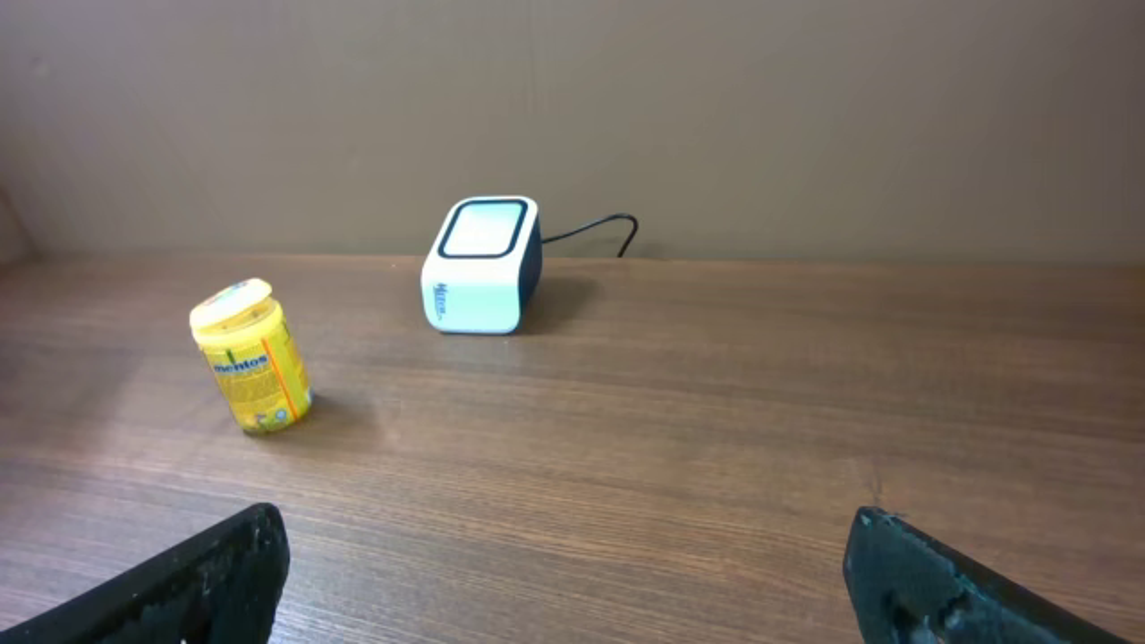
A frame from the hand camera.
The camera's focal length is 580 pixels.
### Tell me how far into the scene the yellow container at 240,331 sits, measured from the camera. (Unit: cm) Leave out the unit.
38

### I'd like the real length of the yellow container at 240,331, please. (Unit: cm) Leave out the unit.
10

